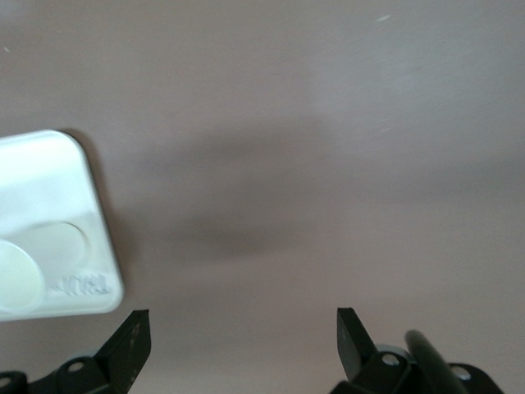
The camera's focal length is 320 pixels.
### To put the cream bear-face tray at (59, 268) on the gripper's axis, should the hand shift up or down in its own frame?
down

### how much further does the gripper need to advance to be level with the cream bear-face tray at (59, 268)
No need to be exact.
17 centimetres

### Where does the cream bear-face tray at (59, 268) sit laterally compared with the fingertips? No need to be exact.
left by 20 centimetres

